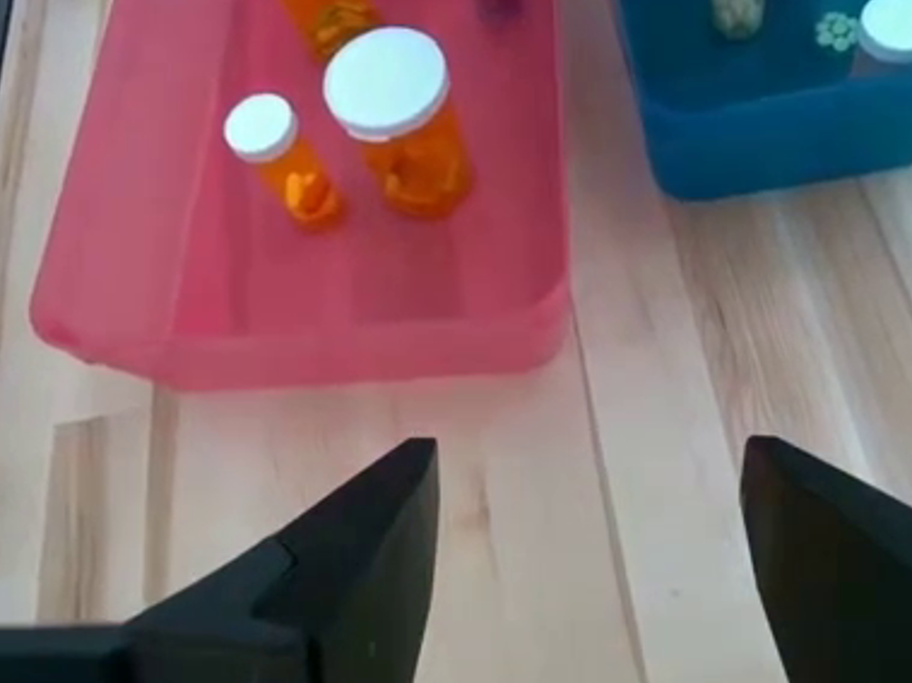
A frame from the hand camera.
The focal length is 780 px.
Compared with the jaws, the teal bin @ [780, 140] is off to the right.
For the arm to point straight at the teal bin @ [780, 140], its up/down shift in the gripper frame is 2.1 centimetres up.
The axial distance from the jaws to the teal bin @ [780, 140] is 19.2 centimetres.
